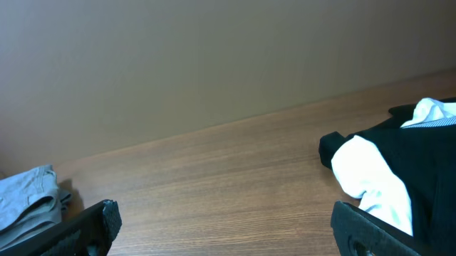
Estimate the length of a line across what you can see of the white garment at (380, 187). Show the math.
Physical size: about 5.3 cm
Endpoints: (360, 202), (396, 176)
Apparent size = sqrt((396 - 360)^2 + (202 - 176)^2) = 44 px
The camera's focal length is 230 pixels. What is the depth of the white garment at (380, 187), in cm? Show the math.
Distance from the camera = focal length * physical size / apparent size = 230 * 5.3 / 44 = 27.7 cm
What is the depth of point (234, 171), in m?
0.439
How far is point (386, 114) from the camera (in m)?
0.448
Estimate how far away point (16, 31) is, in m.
0.579
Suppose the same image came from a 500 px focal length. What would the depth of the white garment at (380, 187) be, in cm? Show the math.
Distance from the camera = focal length * physical size / apparent size = 500 * 5.3 / 44 = 60.2 cm
